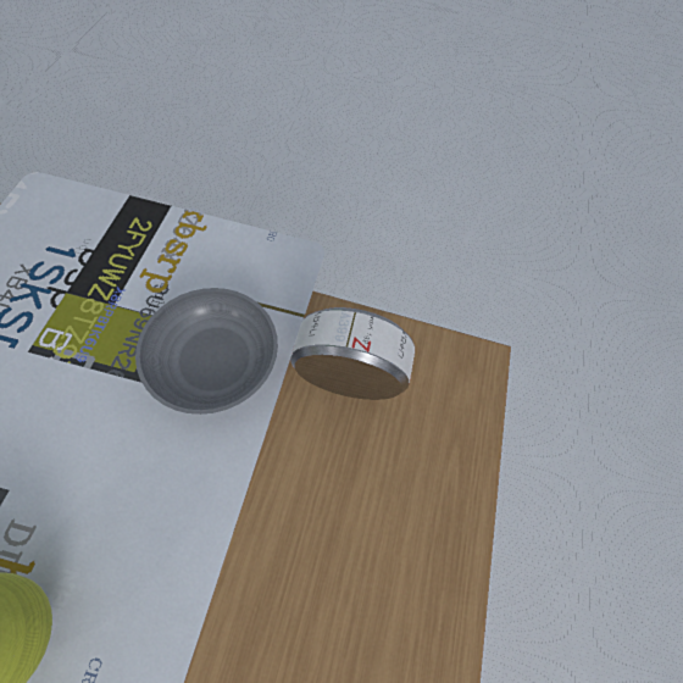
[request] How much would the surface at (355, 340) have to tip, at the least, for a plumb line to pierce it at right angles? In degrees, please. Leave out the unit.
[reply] 2
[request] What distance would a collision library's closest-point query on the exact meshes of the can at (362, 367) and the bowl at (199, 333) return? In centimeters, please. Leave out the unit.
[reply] 1.5
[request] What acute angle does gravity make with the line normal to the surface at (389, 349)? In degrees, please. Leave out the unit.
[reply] 30
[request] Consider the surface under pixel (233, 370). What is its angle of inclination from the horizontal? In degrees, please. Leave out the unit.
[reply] 0
